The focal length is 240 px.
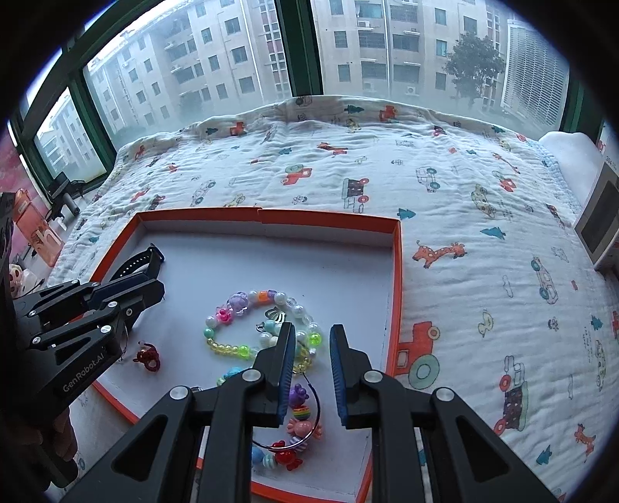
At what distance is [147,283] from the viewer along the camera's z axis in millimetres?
145

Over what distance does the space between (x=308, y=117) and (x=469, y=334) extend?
15.39 inches

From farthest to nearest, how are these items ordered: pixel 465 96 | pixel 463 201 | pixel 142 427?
1. pixel 465 96
2. pixel 463 201
3. pixel 142 427

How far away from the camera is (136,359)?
0.141 m

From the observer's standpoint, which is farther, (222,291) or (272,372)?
(222,291)

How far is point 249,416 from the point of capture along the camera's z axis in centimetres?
6.5

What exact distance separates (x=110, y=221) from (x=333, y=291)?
410 mm

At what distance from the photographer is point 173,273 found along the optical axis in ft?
0.674

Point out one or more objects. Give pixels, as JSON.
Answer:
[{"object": "pastel beaded bracelet", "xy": [248, 310]}]

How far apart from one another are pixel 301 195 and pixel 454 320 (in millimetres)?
191

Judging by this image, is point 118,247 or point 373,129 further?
point 373,129

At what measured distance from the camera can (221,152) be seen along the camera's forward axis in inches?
13.96

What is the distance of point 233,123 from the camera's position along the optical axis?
0.387m

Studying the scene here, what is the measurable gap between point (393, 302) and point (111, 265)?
29.9cm

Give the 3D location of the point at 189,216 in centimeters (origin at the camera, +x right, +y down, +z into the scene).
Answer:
(-12.9, -5.4, 22.5)

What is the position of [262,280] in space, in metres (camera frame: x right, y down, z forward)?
(-0.039, 0.010, 0.187)

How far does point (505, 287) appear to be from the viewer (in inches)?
5.91

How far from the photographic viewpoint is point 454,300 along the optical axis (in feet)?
0.505
